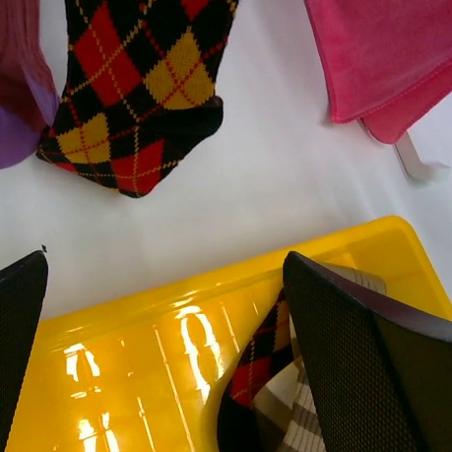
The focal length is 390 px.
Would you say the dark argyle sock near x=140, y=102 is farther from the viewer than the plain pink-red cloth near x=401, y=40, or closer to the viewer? Closer
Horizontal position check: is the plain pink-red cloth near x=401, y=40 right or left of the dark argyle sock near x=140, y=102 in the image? Right
